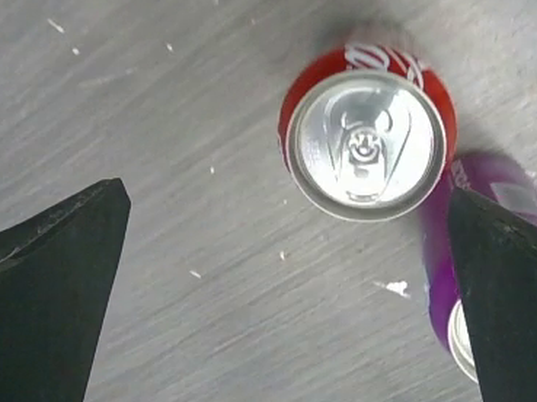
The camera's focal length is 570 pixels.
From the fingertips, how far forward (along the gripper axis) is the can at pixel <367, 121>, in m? 0.039 meters.
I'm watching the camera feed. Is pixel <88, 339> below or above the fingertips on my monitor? Below.
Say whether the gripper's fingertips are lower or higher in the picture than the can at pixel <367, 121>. Lower.
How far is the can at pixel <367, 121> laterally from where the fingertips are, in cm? 2.6 centimeters to the right.
